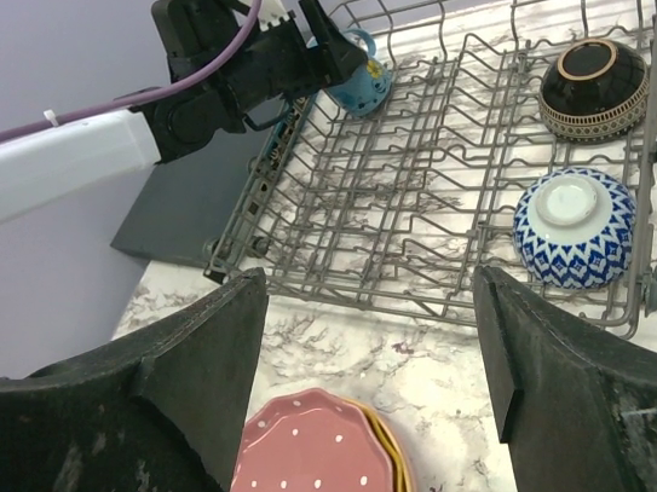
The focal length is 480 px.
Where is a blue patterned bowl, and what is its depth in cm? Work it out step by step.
Pixel: (574, 221)
Endpoints: (568, 288), (579, 168)
Apparent size = √((579 - 568)² + (288 - 168)²) = 121 px
Real size ≈ 10.6 cm
Depth = focal length × real size / apparent size = 480 × 10.6 / 121 = 42.0 cm
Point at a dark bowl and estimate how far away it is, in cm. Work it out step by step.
Pixel: (593, 97)
Endpoints: (593, 39), (593, 142)
Apparent size = 142 - 39 = 103 px
Real size ≈ 10.0 cm
Depth = focal length × real size / apparent size = 480 × 10.0 / 103 = 46.6 cm
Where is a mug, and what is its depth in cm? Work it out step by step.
Pixel: (361, 94)
Endpoints: (351, 114), (372, 37)
Apparent size = √((372 - 351)² + (114 - 37)²) = 80 px
Real size ≈ 11.4 cm
Depth = focal length × real size / apparent size = 480 × 11.4 / 80 = 68.4 cm
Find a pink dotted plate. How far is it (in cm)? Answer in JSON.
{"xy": [312, 451], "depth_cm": 41.9}
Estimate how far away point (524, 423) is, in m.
0.101
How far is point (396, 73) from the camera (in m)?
0.702
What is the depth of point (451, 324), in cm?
46.6
